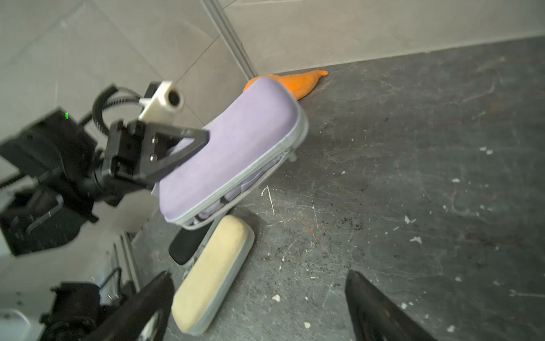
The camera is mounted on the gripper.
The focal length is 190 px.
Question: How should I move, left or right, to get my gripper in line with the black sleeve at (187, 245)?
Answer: left

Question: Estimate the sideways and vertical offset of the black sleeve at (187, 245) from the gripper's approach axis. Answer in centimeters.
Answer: left by 14.9 centimeters and down by 20.2 centimeters

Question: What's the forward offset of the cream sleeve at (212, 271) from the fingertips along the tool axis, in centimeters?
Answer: 14.5 centimeters

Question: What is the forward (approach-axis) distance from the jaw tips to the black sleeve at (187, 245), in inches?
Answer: 8.3 inches

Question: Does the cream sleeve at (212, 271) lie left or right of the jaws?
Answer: left

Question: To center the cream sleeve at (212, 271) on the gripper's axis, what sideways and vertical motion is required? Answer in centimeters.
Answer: left by 8.3 centimeters and down by 18.6 centimeters

